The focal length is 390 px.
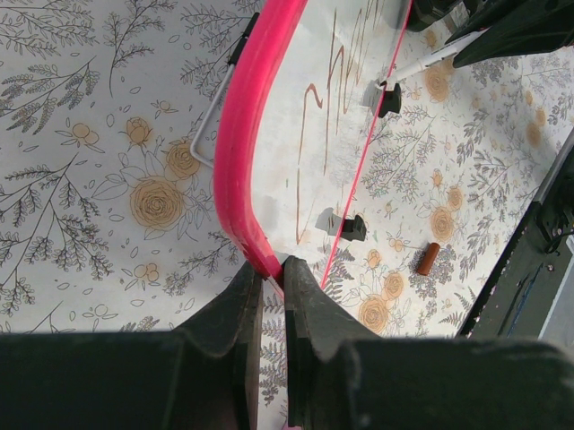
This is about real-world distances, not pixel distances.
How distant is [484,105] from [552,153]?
0.183 meters

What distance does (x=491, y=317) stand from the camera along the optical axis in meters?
0.490

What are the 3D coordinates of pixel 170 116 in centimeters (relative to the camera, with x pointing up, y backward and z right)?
(7.6, -29.8, -9.0)

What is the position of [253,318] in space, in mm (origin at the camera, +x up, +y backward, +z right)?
(-23, -84, -7)

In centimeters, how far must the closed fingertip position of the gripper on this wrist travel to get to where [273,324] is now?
19.4

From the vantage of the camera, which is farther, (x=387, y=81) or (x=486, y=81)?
(x=486, y=81)

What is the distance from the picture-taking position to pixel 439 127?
0.467 metres

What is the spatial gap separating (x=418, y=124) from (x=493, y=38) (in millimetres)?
163

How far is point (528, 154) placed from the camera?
1.867 ft

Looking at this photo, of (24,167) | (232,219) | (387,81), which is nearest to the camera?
(232,219)

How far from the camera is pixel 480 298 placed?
48.4cm

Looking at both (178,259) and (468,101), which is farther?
(468,101)

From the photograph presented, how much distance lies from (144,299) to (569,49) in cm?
78.3

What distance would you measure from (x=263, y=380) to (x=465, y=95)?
424 millimetres

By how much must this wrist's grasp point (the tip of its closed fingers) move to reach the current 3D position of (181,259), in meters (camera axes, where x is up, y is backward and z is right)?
(-0.014, -0.145, -0.077)

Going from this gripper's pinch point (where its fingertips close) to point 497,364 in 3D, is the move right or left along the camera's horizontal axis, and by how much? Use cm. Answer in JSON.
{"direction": "right", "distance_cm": 2.1}

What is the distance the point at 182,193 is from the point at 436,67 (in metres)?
0.356

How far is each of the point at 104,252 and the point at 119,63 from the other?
0.139 meters

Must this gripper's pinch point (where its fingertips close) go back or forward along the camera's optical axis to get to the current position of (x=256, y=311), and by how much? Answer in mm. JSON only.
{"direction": "back", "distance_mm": 61}

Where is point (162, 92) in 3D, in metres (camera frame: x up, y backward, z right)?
(0.094, -0.297, -0.096)

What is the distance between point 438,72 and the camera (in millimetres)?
474

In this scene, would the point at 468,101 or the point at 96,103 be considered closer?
the point at 96,103

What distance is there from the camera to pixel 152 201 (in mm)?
287

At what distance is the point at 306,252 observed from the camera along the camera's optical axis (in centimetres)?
34.5

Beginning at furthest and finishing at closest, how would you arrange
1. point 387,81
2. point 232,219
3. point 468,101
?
point 468,101, point 387,81, point 232,219

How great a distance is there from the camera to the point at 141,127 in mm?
287

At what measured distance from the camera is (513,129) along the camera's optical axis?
0.553 meters
